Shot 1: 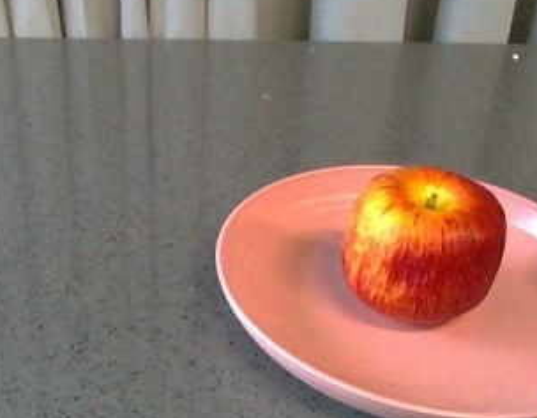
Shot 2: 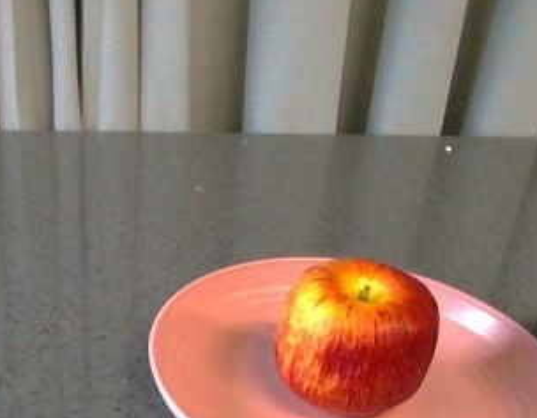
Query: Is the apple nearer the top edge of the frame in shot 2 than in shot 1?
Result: no
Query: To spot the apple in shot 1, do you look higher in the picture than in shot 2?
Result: yes
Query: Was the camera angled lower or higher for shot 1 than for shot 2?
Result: lower
